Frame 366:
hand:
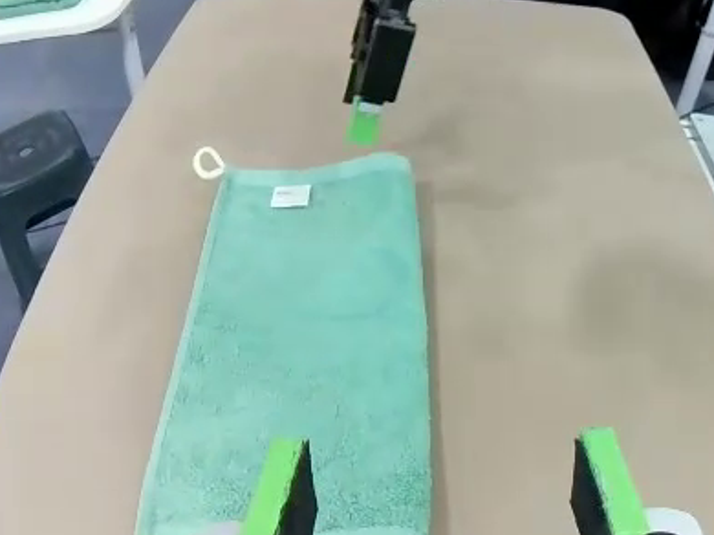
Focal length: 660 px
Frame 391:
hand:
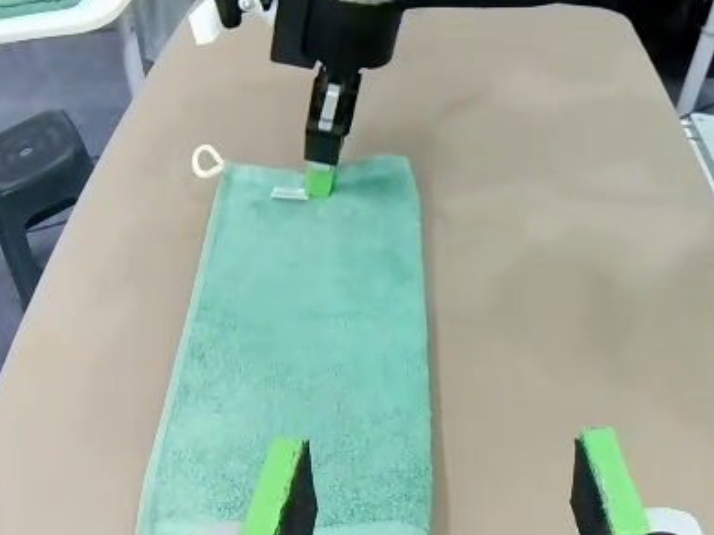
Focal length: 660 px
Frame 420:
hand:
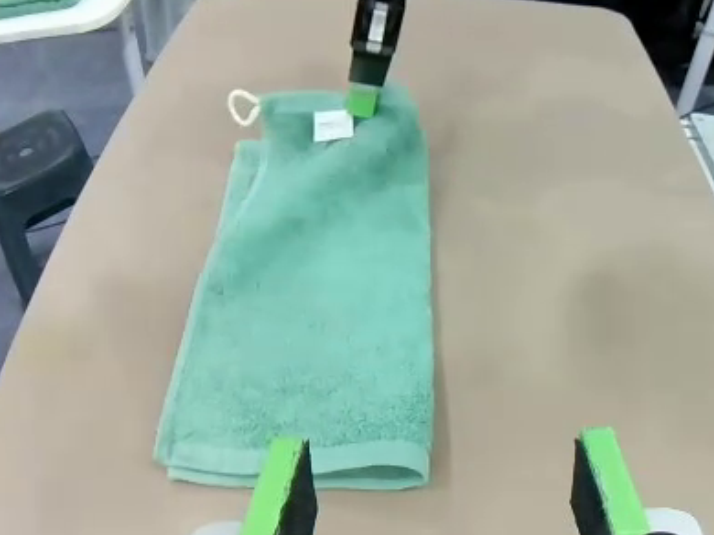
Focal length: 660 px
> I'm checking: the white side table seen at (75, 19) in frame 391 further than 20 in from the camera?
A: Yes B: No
A
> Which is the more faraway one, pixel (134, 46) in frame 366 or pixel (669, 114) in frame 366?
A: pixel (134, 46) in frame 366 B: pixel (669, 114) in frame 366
A
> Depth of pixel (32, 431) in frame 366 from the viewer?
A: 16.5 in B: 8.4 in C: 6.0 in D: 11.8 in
A
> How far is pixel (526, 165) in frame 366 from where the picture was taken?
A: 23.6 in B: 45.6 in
A
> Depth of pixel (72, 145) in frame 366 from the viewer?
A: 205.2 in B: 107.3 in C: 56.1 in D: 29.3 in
C
